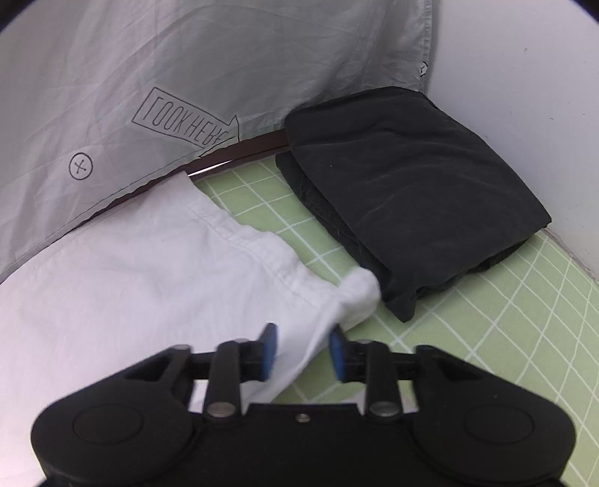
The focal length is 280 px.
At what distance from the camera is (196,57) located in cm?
19.5

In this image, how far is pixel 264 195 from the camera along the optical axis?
29.6 centimetres

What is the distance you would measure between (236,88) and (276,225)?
6.12 inches

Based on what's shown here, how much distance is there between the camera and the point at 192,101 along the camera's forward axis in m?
0.227

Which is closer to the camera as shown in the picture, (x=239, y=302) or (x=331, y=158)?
(x=239, y=302)

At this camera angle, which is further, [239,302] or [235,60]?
[235,60]

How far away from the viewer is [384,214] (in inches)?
7.99

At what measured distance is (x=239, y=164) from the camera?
0.342 m

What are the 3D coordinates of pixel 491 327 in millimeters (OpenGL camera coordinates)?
(151, -56, -184)

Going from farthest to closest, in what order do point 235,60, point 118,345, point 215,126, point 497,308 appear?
point 215,126 > point 235,60 > point 497,308 > point 118,345

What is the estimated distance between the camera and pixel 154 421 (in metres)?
0.046

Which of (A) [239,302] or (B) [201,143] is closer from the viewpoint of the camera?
(A) [239,302]

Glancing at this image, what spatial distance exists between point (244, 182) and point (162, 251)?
13.0 cm

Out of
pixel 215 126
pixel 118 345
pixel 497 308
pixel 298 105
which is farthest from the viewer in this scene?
pixel 298 105

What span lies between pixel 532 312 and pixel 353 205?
0.643 ft

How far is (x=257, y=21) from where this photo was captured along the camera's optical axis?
19.9cm

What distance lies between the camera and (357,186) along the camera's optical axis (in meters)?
0.230

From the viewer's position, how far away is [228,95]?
0.249 metres

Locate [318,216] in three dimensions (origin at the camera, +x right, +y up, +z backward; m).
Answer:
(0.013, 0.040, -0.261)

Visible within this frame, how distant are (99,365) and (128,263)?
105 mm

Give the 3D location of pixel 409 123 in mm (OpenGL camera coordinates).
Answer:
(121, 158, -282)

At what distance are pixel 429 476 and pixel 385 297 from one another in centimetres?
15.5

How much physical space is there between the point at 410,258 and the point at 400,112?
0.214 m
